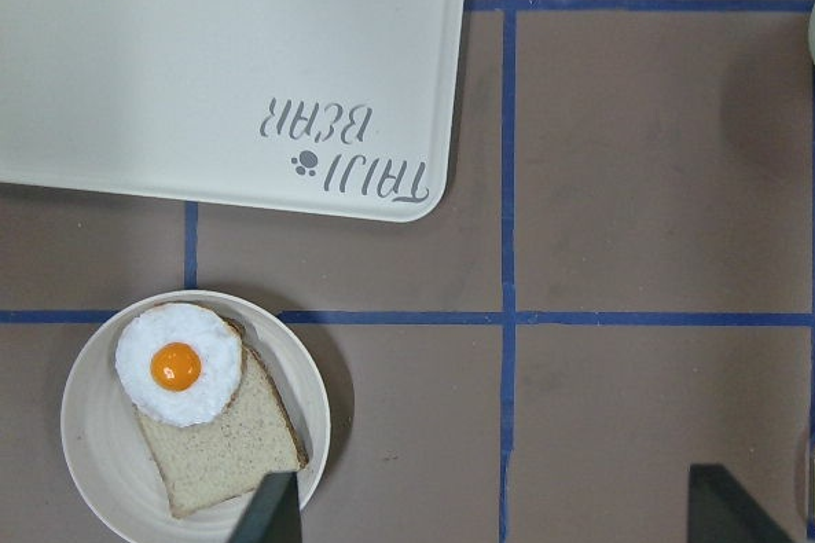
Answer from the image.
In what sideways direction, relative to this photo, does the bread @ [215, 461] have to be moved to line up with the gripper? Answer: right
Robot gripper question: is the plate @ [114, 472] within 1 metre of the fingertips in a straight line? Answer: yes
